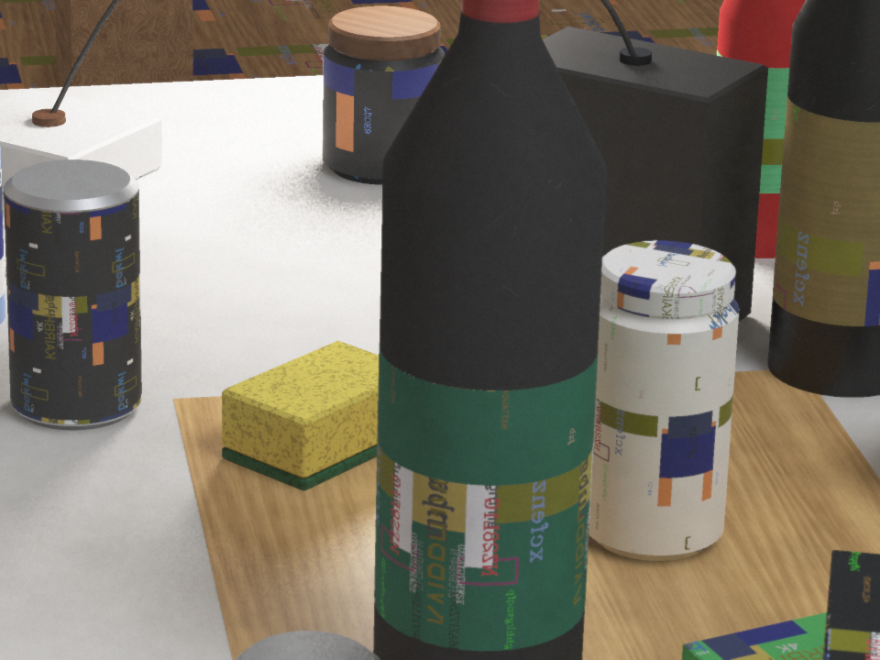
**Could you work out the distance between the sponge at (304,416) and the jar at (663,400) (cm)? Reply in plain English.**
About 18cm.

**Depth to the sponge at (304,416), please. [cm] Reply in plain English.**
Somewhere near 143cm.

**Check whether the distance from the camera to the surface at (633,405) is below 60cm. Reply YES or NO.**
NO

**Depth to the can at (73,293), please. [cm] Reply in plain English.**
Maybe 146cm.

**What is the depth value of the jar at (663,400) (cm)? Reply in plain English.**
About 134cm from the camera.

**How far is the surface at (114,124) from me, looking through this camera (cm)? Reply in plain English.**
Somewhere near 182cm.

